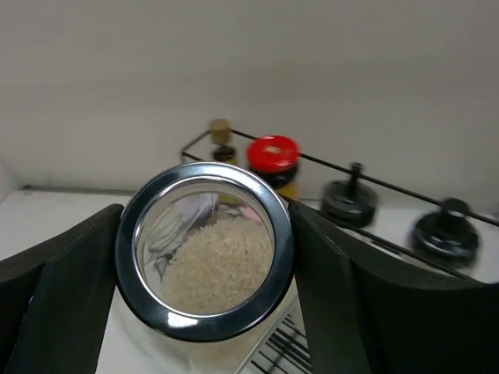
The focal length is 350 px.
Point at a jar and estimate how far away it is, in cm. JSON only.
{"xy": [198, 308], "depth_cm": 11.3}
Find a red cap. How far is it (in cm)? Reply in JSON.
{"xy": [273, 153], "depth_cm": 41.8}
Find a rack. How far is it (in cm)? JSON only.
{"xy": [284, 354], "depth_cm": 50.0}
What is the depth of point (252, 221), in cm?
13.4
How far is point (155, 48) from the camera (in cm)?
60.3
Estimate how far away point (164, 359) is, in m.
0.52
